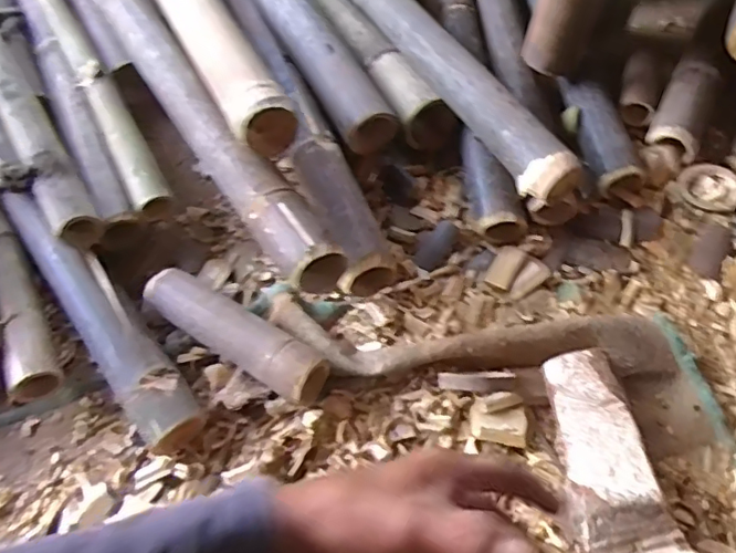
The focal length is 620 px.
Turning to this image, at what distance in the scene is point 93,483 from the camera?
0.673m

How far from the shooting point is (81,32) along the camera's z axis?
935 mm

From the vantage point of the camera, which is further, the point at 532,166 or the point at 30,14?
the point at 30,14

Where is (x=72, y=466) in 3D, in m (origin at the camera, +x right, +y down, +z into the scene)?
(-0.286, 0.180, 0.682)

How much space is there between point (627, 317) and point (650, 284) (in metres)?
0.076

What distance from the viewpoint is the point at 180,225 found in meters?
0.799

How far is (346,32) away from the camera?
84.4 cm

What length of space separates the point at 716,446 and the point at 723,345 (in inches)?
4.17

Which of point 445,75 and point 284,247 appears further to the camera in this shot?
point 445,75

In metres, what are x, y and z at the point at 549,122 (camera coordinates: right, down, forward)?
(0.233, -0.197, 0.746)

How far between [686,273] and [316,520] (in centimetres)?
50.1

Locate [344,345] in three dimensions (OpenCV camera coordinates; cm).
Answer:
(-2.2, 7.1, 69.4)

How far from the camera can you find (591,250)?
69.2 centimetres

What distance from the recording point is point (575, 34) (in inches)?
27.37

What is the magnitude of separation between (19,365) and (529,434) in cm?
51.6

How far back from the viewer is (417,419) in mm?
631

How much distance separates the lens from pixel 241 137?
616 mm

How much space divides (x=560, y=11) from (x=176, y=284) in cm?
53.7

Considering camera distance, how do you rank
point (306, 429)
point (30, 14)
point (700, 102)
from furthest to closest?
point (30, 14)
point (700, 102)
point (306, 429)

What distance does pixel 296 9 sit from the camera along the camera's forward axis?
842 mm

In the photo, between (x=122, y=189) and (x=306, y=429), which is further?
(x=122, y=189)

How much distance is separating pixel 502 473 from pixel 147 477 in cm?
39.1

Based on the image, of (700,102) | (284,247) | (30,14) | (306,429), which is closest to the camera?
(284,247)
